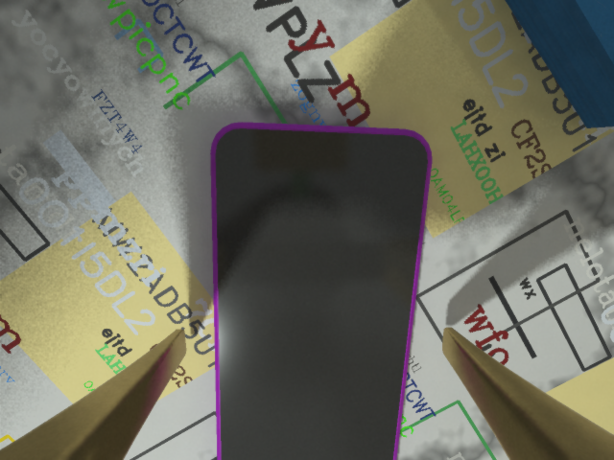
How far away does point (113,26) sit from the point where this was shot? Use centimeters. About 10.7 cm.
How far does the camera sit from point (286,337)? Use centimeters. Roughly 12.3 cm from the viewpoint.
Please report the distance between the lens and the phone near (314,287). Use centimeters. 11.9 cm, roughly.
